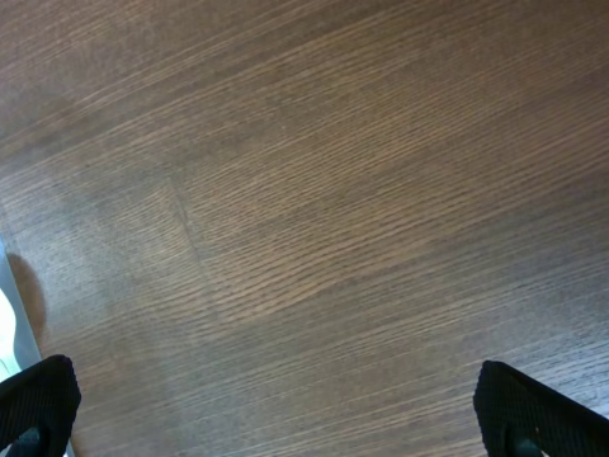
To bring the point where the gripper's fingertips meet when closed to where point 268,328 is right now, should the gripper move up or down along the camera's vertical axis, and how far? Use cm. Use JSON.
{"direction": "down", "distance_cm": 2.5}

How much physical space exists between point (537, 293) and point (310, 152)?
0.15 metres

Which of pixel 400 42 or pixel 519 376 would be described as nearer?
pixel 519 376

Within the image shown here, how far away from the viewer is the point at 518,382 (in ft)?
0.27

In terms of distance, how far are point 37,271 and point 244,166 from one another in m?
0.15

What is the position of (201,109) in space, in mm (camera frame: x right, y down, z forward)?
(-65, -74, 252)

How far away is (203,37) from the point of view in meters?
0.25

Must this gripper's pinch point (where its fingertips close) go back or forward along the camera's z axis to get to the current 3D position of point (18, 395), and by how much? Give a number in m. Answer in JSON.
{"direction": "back", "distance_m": 0.024}

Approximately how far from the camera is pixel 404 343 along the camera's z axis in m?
0.24

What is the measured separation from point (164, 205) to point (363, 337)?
0.14m

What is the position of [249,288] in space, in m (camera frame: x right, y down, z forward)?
(-0.034, 0.036, 0.247)

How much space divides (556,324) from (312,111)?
0.599 ft

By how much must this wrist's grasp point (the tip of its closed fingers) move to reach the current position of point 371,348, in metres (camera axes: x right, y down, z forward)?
(0.045, 0.035, 0.148)

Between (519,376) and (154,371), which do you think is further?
(154,371)

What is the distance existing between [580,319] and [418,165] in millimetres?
122

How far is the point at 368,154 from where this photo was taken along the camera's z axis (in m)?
0.24

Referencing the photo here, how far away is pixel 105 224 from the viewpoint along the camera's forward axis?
0.834ft

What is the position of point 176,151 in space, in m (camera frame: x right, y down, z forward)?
(-0.080, -0.048, 0.252)

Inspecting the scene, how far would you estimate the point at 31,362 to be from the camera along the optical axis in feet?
0.83

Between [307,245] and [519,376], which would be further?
[307,245]

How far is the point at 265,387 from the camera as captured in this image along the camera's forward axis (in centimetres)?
24.6

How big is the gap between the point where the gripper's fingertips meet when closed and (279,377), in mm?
160

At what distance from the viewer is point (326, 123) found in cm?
24.7

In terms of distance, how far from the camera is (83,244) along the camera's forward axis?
0.26 meters

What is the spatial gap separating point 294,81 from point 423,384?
0.19m
